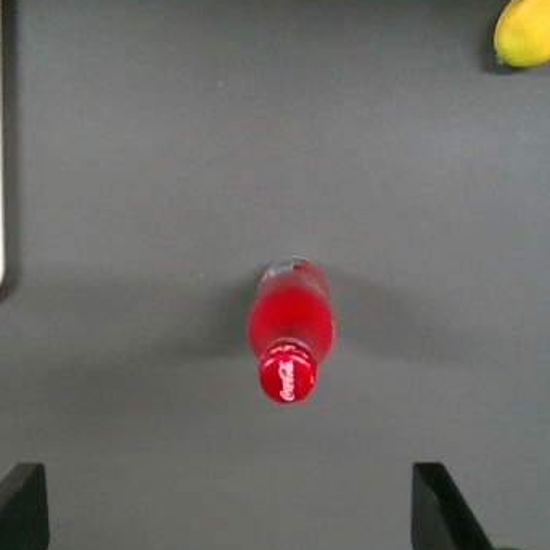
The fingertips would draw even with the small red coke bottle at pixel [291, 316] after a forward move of 18 cm.
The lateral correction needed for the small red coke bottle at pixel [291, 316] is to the right.
